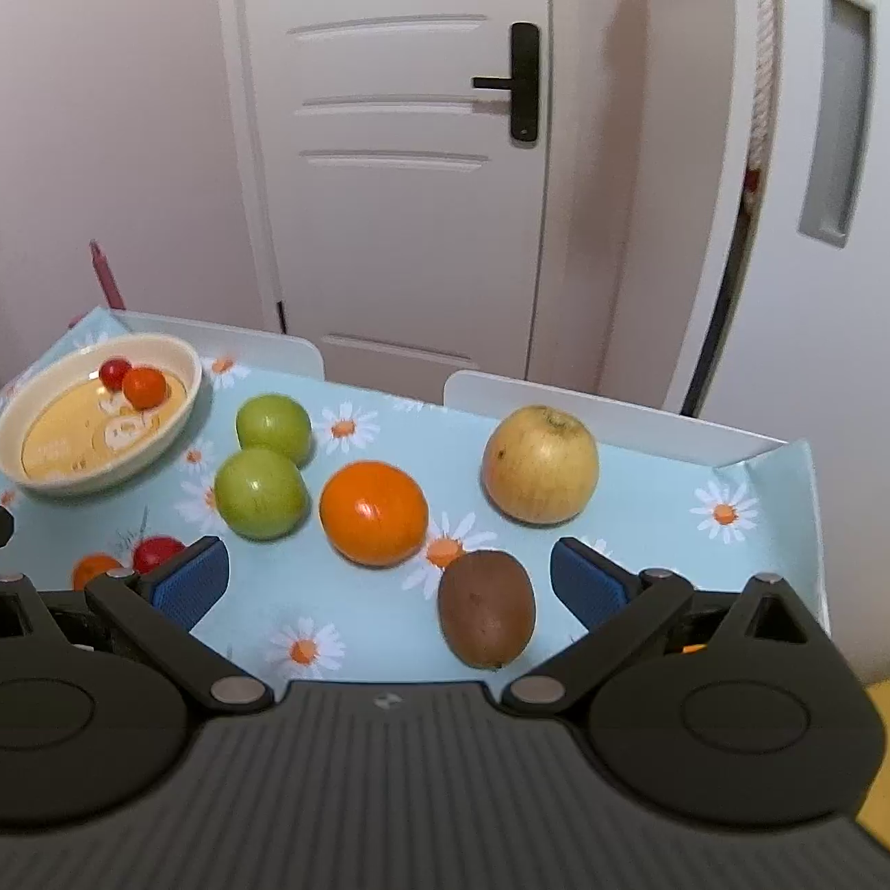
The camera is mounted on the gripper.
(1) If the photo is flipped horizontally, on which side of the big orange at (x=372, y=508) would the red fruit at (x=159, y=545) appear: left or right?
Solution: right
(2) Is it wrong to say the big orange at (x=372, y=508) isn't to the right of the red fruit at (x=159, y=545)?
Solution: yes
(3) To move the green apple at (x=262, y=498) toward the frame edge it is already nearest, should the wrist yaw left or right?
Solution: right
